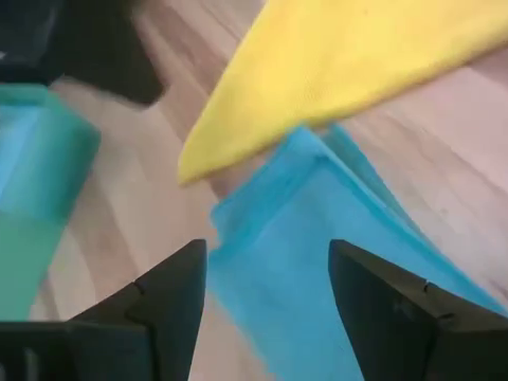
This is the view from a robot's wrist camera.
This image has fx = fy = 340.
Query: Measure the sideways offset of the blue cloth located at column 314, row 199 from the jaws. Measure in inches.
Result: Right 1.3 inches.
Query: Looking down the gripper's axis, how far ahead of the tips is the blue cloth located at column 314, row 199 (inches)?
Result: 3.1 inches.
